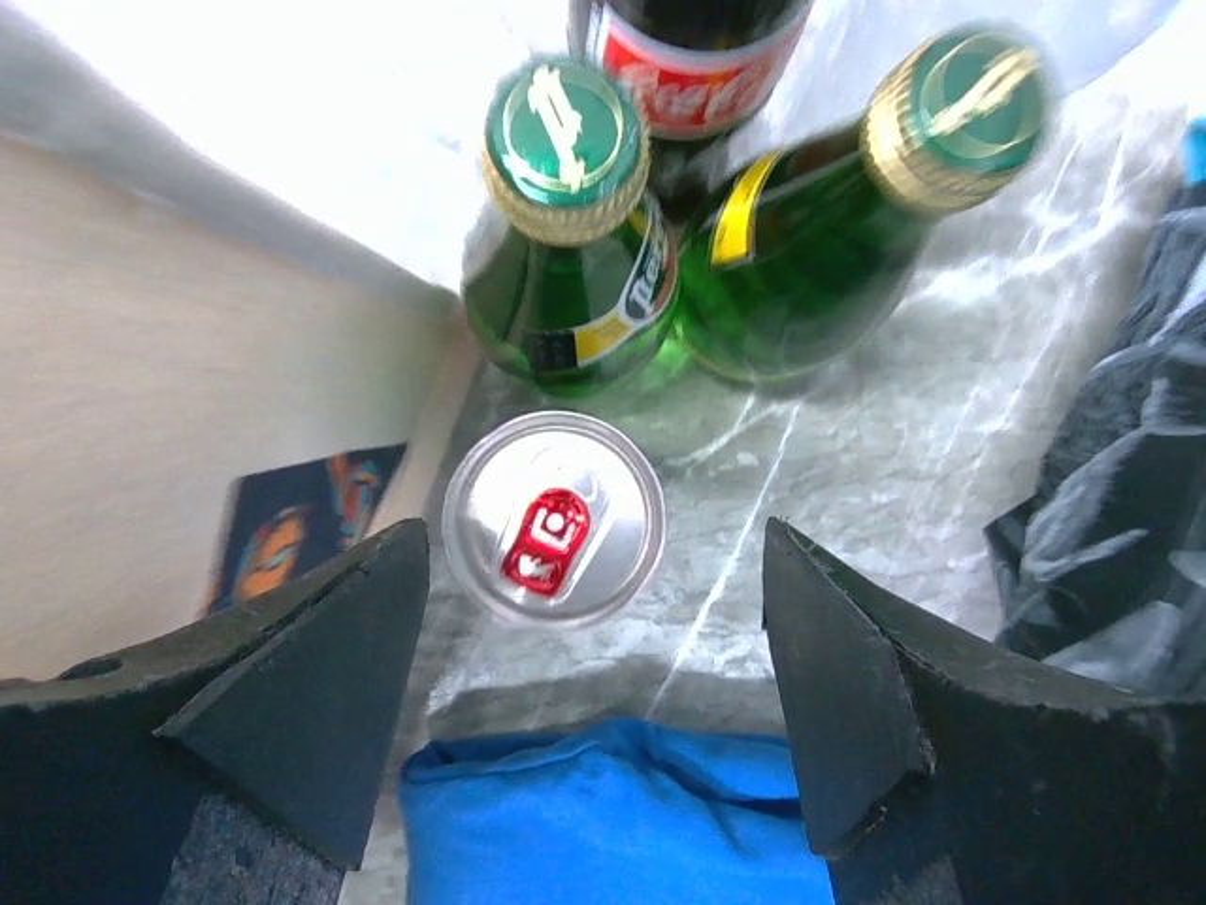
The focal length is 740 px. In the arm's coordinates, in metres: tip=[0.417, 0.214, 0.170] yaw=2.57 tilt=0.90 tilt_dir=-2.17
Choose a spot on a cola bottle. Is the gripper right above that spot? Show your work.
Cola bottle: pixel (688, 57)
Where the gripper would land: (592, 530)
Offset right in the picture ≈ 0.022 m
Offset up in the picture ≈ 0.104 m
Picture right, in the arm's axes = (cos(yaw), sin(yaw)) = (cos(2.57), sin(2.57)) = (-0.841, 0.541)
Picture up, in the arm's axes = (-sin(yaw), cos(yaw)) = (-0.541, -0.841)
Move = offset right × picture right + offset up × picture up = 0.022 × (-0.841, 0.541) + 0.104 × (-0.541, -0.841) = (-0.075, -0.076) m
New position = tip + move = (0.417, 0.214) + (-0.075, -0.076) = (0.342, 0.138) m
Distance to move = √((-0.075)² + (-0.076)²) = 0.107 m
Lined up (within 0.02 m)? 0.107 ≥ 0.02, so no
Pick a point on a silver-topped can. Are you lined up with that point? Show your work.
Silver-topped can: pixel (553, 519)
Where the gripper would land: (592, 530)
Offset right in the picture ≈ -0.009 m
Offset up in the picture ≈ 0.003 m
Picture right, in the arm's axes = (cos(yaw), sin(yaw)) = (cos(2.57), sin(2.57)) = (-0.841, 0.541)
Picture up, in the arm's axes = (-sin(yaw), cos(yaw)) = (-0.541, -0.841)
Move = offset right × picture right + offset up × picture up = -0.009 × (-0.841, 0.541) + 0.003 × (-0.541, -0.841) = (0.006, -0.007) m
New position = tip + move = (0.417, 0.214) + (0.006, -0.007) = (0.423, 0.207) m
Distance to move = √(0.006² + (-0.007)²) = 0.009 m
Lined up (within 0.02 m)? 0.009 < 0.02, so yes
